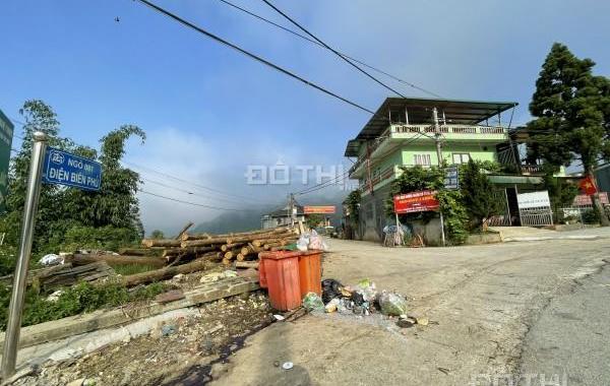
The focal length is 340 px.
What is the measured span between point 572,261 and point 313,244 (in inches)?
278

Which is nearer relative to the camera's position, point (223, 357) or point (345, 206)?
point (223, 357)

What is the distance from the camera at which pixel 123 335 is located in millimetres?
5512

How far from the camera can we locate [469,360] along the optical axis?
3979 millimetres

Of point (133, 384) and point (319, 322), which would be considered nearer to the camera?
point (133, 384)

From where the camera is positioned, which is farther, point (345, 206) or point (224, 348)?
point (345, 206)

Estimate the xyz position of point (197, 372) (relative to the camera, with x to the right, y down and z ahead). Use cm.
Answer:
(-130, 218, 418)

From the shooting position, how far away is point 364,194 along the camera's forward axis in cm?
3244

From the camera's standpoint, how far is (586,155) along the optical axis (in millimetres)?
22250

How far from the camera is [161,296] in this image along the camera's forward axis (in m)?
6.77

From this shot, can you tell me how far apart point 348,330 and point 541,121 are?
25.2 m

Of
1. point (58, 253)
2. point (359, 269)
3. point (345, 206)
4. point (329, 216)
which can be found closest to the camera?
point (359, 269)

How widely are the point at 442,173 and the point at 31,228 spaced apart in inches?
725

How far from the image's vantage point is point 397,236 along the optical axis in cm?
1981

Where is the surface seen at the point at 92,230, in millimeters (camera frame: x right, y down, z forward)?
(-10461, 1823, 16906)

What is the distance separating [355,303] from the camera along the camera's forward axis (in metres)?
6.24

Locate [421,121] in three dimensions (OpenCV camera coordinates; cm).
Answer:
(1044, -643, 3088)

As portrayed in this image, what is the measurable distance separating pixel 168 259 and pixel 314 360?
7721 millimetres

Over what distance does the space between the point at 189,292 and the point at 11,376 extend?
3232 mm

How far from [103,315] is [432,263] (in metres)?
8.87

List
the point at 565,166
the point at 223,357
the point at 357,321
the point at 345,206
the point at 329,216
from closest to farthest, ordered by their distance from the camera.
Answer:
the point at 223,357 < the point at 357,321 < the point at 565,166 < the point at 345,206 < the point at 329,216

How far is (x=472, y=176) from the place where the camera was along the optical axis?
17.5 metres

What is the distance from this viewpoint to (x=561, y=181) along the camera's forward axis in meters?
22.2
